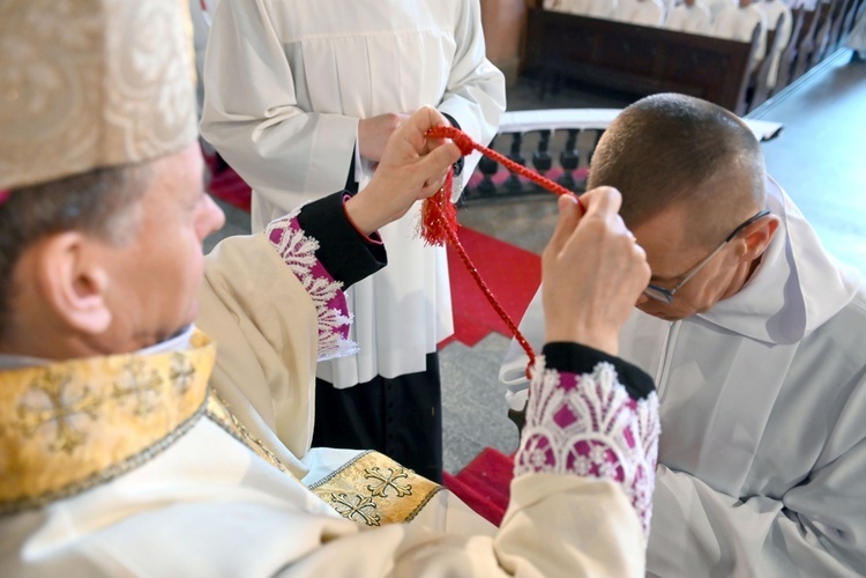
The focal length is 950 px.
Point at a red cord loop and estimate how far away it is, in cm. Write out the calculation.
Position in the image: (447, 219)
Opposite edges: (452, 126), (530, 378)
Apparent size = √((530 - 452)² + (378 - 126)²) = 264 px
True size ≈ 29.6 cm
Depth = focal length · true size / apparent size = 950 · 29.6 / 264 = 106.5 cm
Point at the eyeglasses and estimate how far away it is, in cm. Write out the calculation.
Position in the image: (697, 267)
Opposite edges: (654, 298), (768, 209)
Apparent size = √((768 - 654)² + (298 - 209)²) = 145 px
True size ≈ 15.3 cm
Depth = focal length · true size / apparent size = 950 · 15.3 / 145 = 100.2 cm
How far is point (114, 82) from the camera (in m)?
0.647
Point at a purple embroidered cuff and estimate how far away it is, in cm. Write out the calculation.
Position in the image: (592, 432)
Opposite edges: (530, 391), (655, 474)
Apparent size = √((655 - 530)² + (474 - 391)²) = 150 px
True size ≈ 11.6 cm
Depth = focal length · true size / apparent size = 950 · 11.6 / 150 = 73.5 cm
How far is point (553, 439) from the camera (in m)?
0.738
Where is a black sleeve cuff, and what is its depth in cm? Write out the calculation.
Position in the image: (591, 360)
Opposite edges: (544, 347), (655, 386)
Apparent size = √((655 - 544)² + (386 - 347)²) = 118 px
True size ≈ 9.2 cm
Depth = focal length · true size / apparent size = 950 · 9.2 / 118 = 74.1 cm
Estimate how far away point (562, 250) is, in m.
0.765
